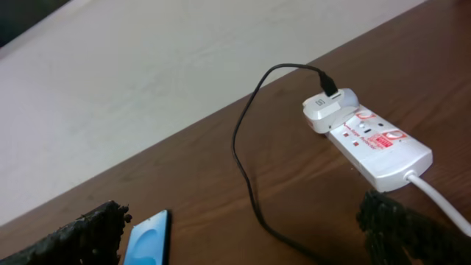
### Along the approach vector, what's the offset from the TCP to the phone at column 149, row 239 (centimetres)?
approximately 17.8 centimetres

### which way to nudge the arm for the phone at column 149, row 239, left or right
left

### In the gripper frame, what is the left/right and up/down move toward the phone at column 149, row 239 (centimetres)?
left: 12.4 centimetres, then down: 21.8 centimetres

